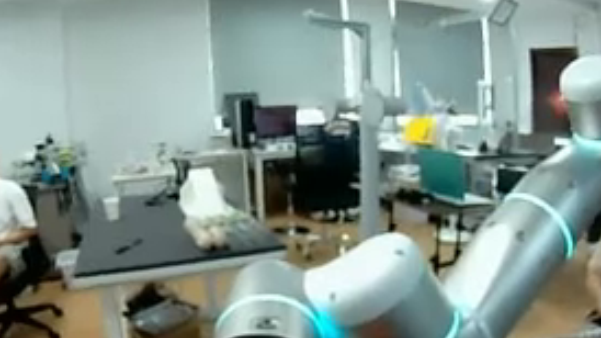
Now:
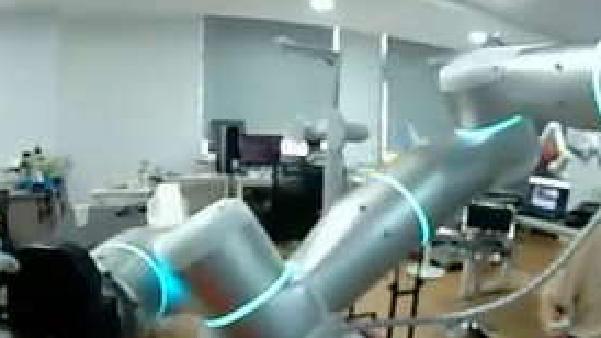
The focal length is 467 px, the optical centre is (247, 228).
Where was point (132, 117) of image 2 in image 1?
[143, 98]
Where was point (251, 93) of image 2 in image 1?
[260, 63]
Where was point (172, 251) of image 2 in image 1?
[342, 305]
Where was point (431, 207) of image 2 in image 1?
[572, 223]
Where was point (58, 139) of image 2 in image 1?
[69, 127]
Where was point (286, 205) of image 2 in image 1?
[311, 177]
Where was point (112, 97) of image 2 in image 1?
[121, 80]
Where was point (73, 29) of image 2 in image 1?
[75, 14]
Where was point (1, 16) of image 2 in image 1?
out of view
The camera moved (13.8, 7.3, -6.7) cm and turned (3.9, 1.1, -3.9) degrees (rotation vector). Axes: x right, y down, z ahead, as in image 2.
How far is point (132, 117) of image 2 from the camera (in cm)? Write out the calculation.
Match in image 1: (143, 98)
Lens distortion: too large to triangulate
Depth by eye ≈ 486.4 cm
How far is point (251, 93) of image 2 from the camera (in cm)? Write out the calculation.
Match in image 1: (260, 63)
Lens distortion: too large to triangulate
Depth by eye ≈ 530.9 cm
